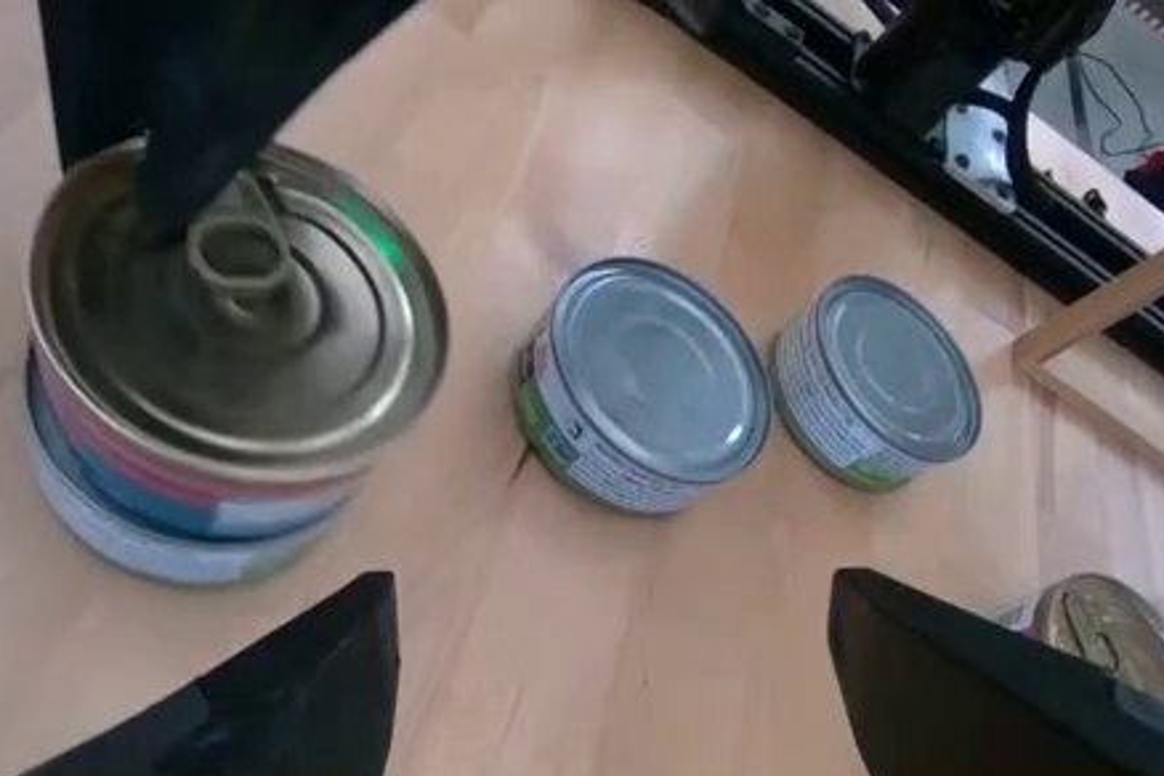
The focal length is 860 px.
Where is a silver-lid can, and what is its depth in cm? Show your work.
Pixel: (243, 344)
Edge pixels: (31, 310), (445, 325)
Span in the image = sqrt((445 - 31)^2 + (325 - 310)^2) = 414 px
Physical span ≈ 8.2 cm
Distance = focal length * physical span / span in the image = 860 * 8.2 / 414 = 17.0 cm
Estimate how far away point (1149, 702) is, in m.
0.070
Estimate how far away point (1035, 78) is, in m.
0.430
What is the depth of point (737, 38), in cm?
43.9
